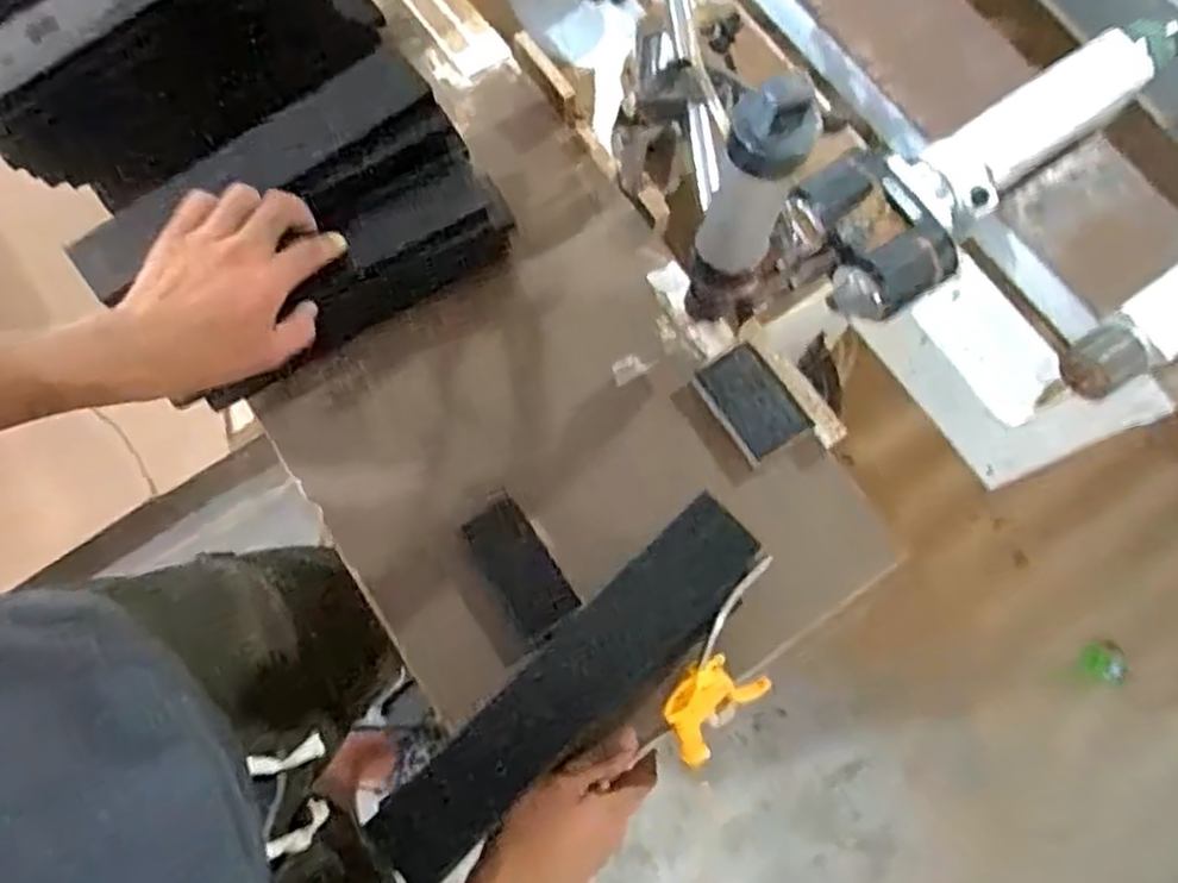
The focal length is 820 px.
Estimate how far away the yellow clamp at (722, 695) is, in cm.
61.1
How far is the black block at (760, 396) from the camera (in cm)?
68.8
